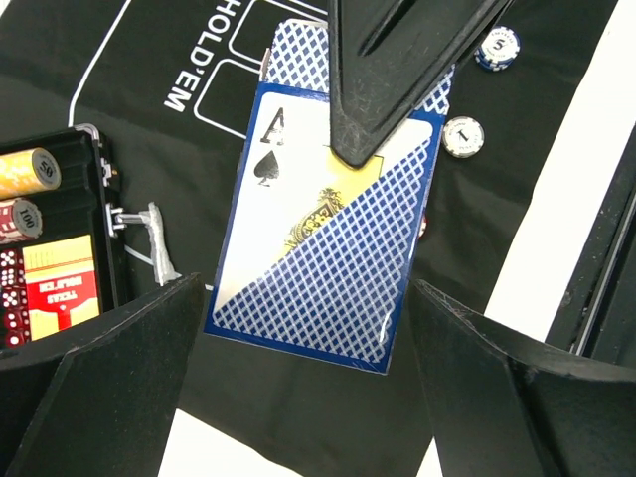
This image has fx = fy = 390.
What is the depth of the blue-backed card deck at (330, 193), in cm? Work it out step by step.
Physical size ≈ 6.4 cm
Opposite edges: (239, 173), (423, 215)
Apparent size = √((423 − 239)² + (215 − 173)²) = 189 px
Distance = focal length × physical size / apparent size = 390 × 6.4 / 189 = 13.2 cm
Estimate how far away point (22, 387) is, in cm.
6.0
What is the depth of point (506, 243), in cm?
36.7
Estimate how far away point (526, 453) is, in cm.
6.6
